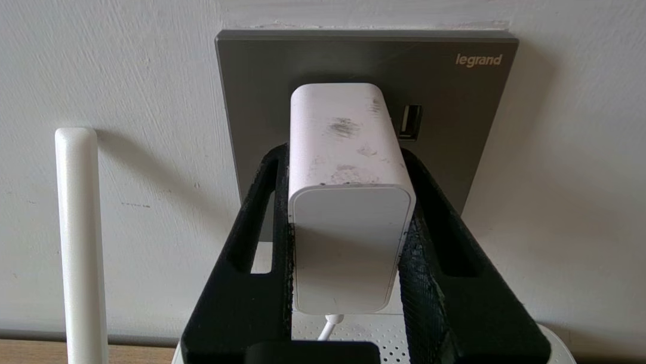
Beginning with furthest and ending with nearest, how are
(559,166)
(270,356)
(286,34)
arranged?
(559,166)
(286,34)
(270,356)

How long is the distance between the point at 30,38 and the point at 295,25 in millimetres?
90

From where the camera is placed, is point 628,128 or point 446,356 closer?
point 446,356

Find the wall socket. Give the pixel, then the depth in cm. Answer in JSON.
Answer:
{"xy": [451, 109], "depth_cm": 12.6}

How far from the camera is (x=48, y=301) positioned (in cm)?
22.7

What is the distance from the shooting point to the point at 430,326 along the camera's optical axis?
0.079 metres

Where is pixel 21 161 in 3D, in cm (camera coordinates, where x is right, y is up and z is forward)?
(-12.9, 0.9, 15.8)

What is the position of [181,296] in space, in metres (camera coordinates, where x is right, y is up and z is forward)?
(-0.081, -0.065, 0.217)

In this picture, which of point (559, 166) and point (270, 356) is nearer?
point (270, 356)

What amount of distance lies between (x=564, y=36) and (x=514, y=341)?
0.311 ft

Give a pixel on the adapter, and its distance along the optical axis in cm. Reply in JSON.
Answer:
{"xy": [345, 192], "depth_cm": 9.0}

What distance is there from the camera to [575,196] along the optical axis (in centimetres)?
15.7

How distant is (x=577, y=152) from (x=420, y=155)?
5.9cm

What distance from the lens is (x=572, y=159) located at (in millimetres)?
146

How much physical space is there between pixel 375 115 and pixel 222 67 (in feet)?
0.163

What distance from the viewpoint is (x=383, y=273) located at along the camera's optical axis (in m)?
0.109

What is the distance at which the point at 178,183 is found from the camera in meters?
0.162

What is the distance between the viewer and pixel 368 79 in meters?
0.120

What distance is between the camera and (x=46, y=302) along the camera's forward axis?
228 millimetres
